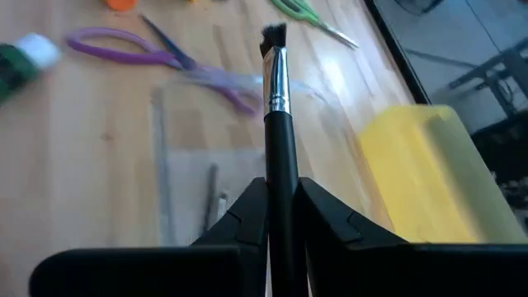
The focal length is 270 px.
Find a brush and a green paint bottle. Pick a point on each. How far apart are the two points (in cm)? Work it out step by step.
Brush: pixel (286, 240), depth ≈ 8.7 cm
Green paint bottle: pixel (31, 54), depth ≈ 22.1 cm
Gap across the image ≈ 22.6 cm
Depth gap = 22.1 − 8.7 = 13.4 cm
Total distance = √(gap across the image² + depth gap²) = √(22.6² + 13.4²) = 26.3 cm
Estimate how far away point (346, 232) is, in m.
0.066
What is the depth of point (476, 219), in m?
0.435
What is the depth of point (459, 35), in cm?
344.3
